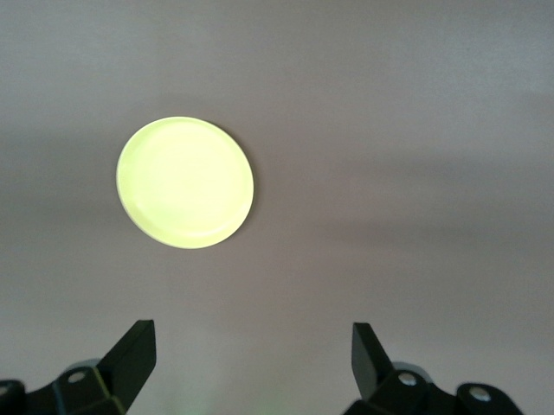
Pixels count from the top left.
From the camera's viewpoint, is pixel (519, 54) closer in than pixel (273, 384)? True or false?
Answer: true
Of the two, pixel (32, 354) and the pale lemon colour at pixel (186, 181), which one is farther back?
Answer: Of pixel (32, 354) and the pale lemon colour at pixel (186, 181), the one with the larger depth is pixel (32, 354).
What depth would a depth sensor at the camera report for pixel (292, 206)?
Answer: The distance between the lens and pixel (292, 206) is 481 mm.
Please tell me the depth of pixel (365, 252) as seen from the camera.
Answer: In camera coordinates, pixel (365, 252) has a depth of 503 mm.
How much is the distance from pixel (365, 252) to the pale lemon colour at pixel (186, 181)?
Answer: Straight-line distance, pixel (365, 252) to the pale lemon colour at pixel (186, 181): 281 mm.
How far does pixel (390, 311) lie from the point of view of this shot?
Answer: The z-distance from the camera to pixel (390, 311) is 536 mm.
